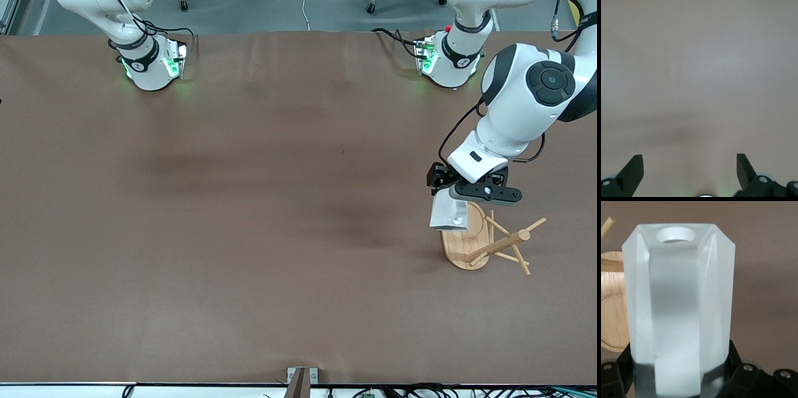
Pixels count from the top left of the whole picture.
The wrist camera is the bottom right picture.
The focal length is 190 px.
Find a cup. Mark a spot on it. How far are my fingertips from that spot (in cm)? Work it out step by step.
Where the fingertips would meet: at (681, 354), depth ≈ 16.4 cm
Cup: at (679, 305), depth ≈ 8.8 cm
Ahead = object depth - fingertip depth = 8.8 - 16.4 = -7.6 cm
Right of the fingertips ≈ 0.4 cm
Down from the fingertips ≈ -5.2 cm
Total distance = sqrt(ahead^2 + right^2 + down^2) = sqrt((-7.6)^2 + 0.4^2 + (-5.2)^2) = 9.2 cm
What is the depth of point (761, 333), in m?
0.431
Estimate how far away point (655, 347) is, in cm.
9.3
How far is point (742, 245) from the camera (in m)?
0.423
